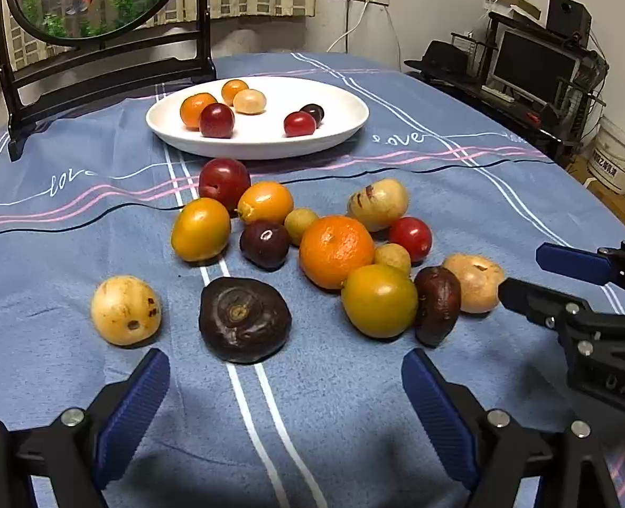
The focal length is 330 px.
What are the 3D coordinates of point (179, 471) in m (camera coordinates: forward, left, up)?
(0.107, 0.055, -0.093)

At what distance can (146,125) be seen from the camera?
340 millimetres

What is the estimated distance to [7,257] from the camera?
0.17 meters

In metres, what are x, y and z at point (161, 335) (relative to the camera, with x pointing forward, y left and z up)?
(0.160, 0.082, -0.044)

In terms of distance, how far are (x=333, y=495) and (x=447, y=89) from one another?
1.43 m

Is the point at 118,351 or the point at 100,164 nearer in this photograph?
the point at 118,351

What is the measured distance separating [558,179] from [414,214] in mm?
301

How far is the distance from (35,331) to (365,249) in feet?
0.69

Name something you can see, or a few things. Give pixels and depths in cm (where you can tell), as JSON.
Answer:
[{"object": "big orange", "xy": [335, 252], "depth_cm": 18.1}, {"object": "white plate", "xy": [337, 136], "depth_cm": 28.4}, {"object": "dark purple fruit", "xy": [244, 319], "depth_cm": 15.1}, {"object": "monitor", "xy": [535, 67]}, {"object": "pale yellow fruit", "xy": [126, 310], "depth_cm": 13.9}]

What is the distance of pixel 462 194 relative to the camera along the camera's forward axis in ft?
0.94

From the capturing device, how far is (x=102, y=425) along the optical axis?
0.199 feet

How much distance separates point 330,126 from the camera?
36.2 centimetres

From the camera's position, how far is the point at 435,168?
31.9 centimetres

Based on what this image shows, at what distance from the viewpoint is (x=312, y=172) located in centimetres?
29.0

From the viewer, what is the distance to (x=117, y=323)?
0.450ft

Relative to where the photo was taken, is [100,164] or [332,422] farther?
[100,164]

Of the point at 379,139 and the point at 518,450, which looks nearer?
the point at 518,450

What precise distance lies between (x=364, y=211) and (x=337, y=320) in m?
0.08
